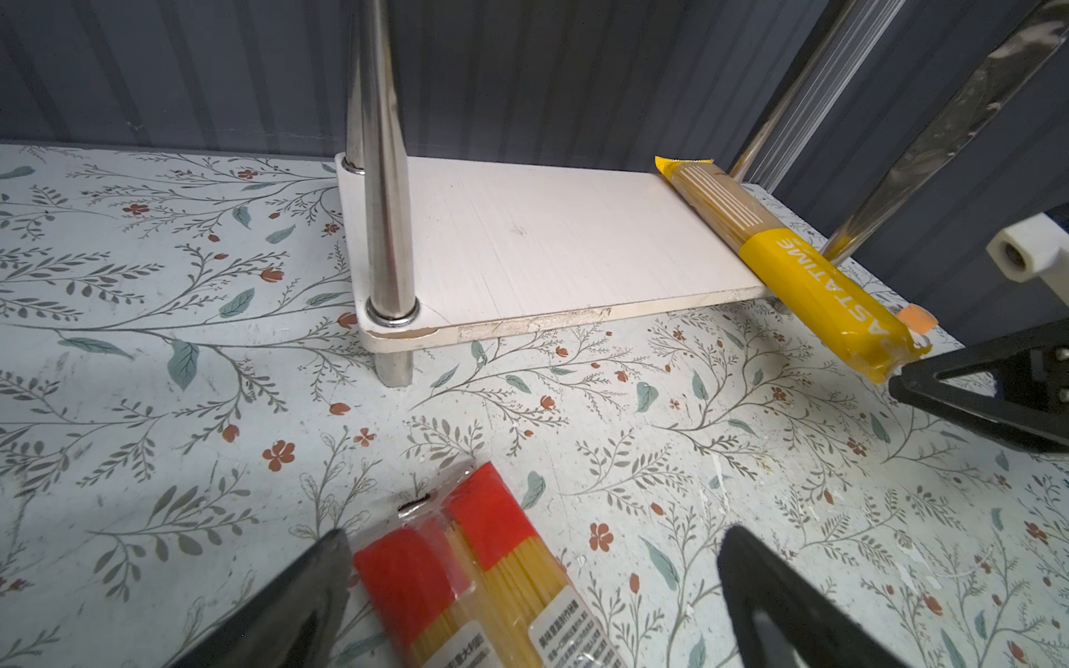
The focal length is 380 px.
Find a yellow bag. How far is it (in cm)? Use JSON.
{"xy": [829, 302], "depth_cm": 31.9}
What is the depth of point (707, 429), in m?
0.31
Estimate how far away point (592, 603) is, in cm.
20.9
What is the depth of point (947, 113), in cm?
32.4
